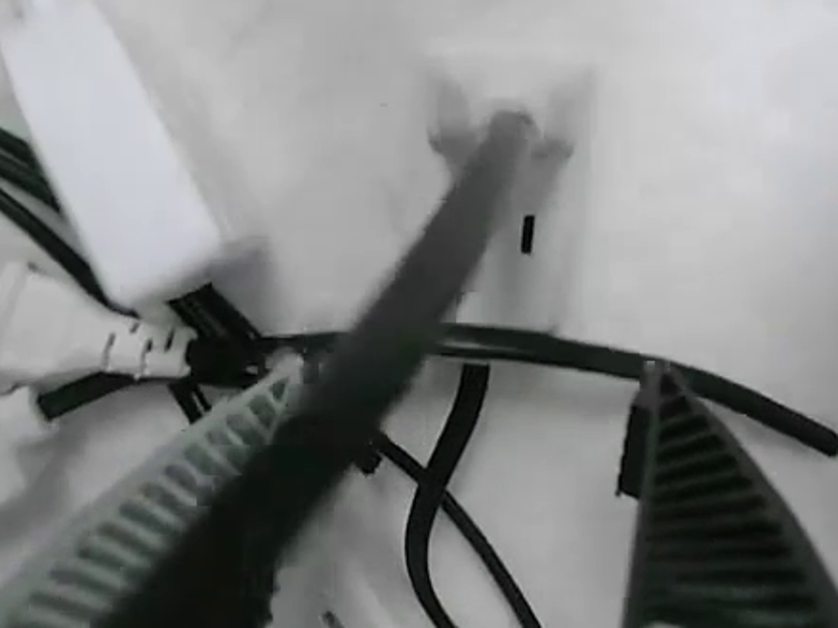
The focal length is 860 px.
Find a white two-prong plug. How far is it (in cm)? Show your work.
Location: (44, 334)
Edge pixels: (38, 390), (75, 286)
Apparent size = √((75 − 38)² + (390 − 286)²) = 110 px
Real size ≈ 2.2 cm
Depth = focal length × real size ÷ apparent size = 860 × 2.2 ÷ 110 = 17.2 cm
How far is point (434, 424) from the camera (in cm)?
17.1
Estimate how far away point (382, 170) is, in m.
0.163
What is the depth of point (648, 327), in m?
0.162
